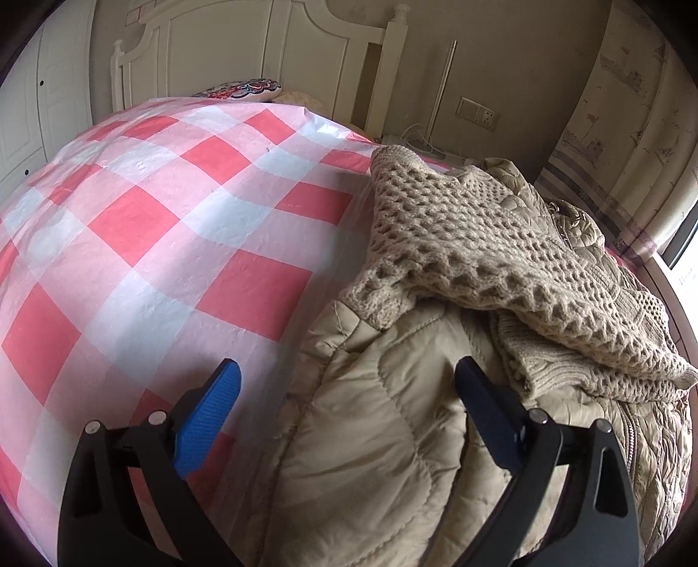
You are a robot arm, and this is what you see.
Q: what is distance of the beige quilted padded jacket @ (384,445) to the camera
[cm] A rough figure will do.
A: Approx. 8cm.
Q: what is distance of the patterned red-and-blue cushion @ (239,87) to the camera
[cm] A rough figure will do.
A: Approx. 60cm.
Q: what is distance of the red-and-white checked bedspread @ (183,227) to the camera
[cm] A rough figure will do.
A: Approx. 16cm.
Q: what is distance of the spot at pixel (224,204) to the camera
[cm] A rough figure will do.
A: Approx. 19cm.
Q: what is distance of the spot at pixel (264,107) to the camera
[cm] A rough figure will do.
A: Approx. 28cm.
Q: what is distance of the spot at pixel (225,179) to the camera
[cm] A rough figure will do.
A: Approx. 20cm.
